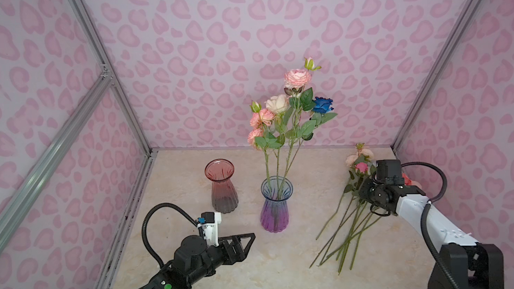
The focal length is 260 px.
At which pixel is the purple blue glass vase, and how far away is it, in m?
(277, 190), 0.870 m
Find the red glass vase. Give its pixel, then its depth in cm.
(224, 199), 93.9 cm
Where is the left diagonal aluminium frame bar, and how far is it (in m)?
(81, 113), 0.786 m
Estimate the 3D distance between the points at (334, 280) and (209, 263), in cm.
44.3
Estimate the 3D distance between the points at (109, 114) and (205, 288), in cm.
72.9
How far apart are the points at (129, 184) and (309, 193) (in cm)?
77.5
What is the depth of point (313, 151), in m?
1.23
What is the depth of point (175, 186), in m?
1.11
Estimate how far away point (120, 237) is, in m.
1.00
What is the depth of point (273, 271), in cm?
87.3
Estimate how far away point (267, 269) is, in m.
0.88
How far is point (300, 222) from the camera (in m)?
0.98
